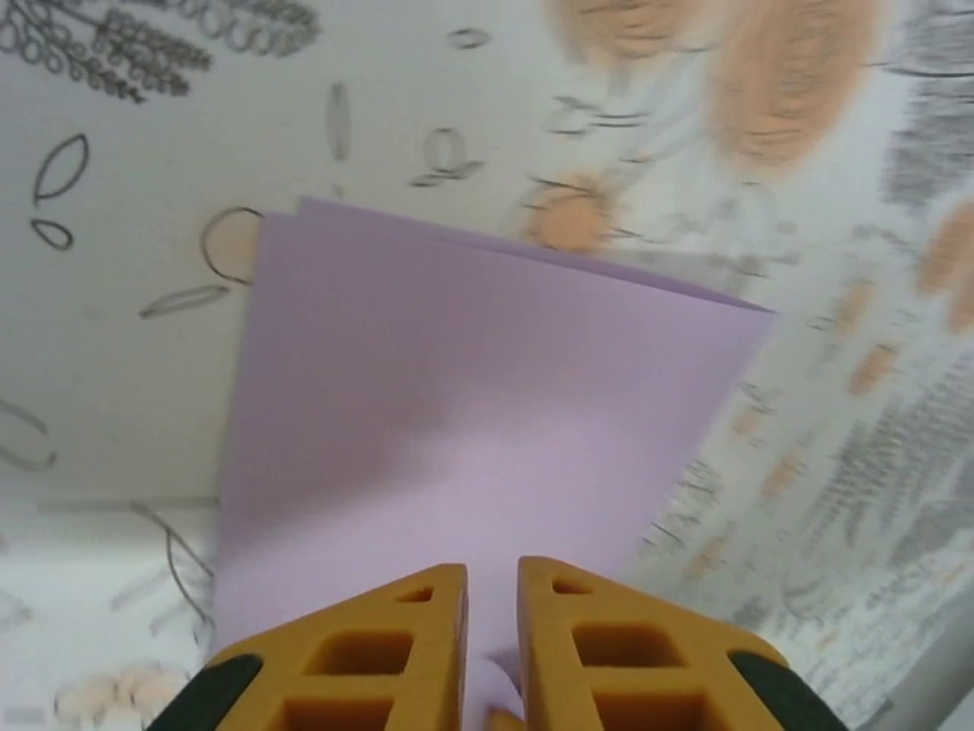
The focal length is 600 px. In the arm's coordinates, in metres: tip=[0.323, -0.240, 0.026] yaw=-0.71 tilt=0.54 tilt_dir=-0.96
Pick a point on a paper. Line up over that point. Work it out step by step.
Paper: pixel (454, 396)
Going straight down, the gripper lands at: (430, 500)
Gap right in the picture ≈ 0.005 m
Gap up in the picture ≈ 0.022 m
Picture right, in the arm's axes = (cos(yaw), sin(yaw)) = (cos(-0.71), sin(-0.71)) = (0.758, -0.652)
Picture up, in the arm's axes = (-sin(yaw), cos(yaw)) = (0.652, 0.758)
Move = gap right × picture right + gap up × picture up = 0.005 × (0.758, -0.652) + 0.022 × (0.652, 0.758) = (0.018, 0.013) m
Target = tip + move = (0.323, -0.240) + (0.018, 0.013) = (0.341, -0.227) m
Length of the move = √(0.018² + 0.013²) = 0.022 m
Lined up before moving (within 0.02 m)? 0.022 ≥ 0.02, so no
